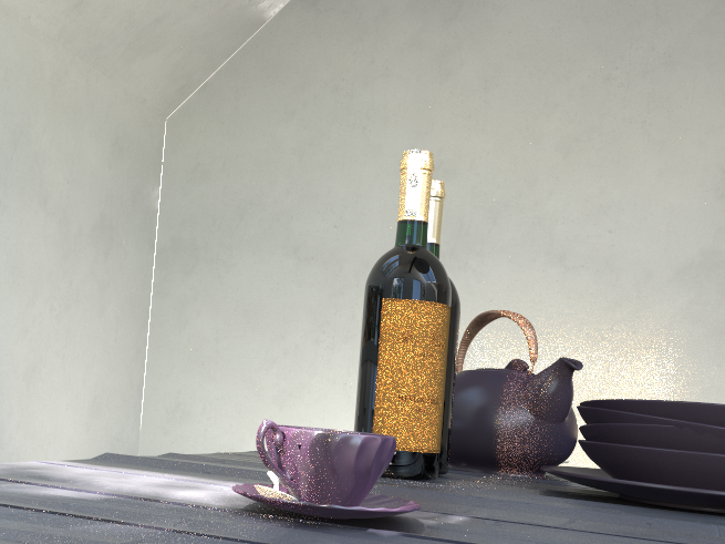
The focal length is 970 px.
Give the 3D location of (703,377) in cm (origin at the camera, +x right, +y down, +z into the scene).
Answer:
(148, 47, 449)

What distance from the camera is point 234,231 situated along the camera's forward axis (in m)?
5.13

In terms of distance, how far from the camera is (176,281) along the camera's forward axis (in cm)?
517

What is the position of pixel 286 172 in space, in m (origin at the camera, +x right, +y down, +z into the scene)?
(-0.40, -0.52, 5.11)

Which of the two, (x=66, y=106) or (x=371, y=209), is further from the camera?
(x=371, y=209)

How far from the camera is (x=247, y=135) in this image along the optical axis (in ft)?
17.0

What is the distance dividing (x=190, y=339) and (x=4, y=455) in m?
1.42

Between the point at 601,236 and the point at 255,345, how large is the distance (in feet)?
5.76

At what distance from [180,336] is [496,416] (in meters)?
3.99

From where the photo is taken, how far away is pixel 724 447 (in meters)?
0.94

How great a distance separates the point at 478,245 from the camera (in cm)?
482

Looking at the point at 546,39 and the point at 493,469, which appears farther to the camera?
the point at 546,39

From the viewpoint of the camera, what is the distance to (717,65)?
4.69 meters

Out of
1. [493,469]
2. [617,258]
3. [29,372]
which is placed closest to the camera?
[493,469]

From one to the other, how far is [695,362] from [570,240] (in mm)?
766

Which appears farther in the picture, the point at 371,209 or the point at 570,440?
the point at 371,209

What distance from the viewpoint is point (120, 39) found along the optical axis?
453 cm

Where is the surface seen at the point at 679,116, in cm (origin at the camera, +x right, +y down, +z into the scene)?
(141, -68, 470)

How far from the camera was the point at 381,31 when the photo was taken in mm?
5101

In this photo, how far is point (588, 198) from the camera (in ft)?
15.5

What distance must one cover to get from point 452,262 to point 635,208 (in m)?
0.85

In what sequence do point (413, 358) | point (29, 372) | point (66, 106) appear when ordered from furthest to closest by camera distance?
point (66, 106) > point (29, 372) > point (413, 358)

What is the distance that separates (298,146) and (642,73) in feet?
5.43
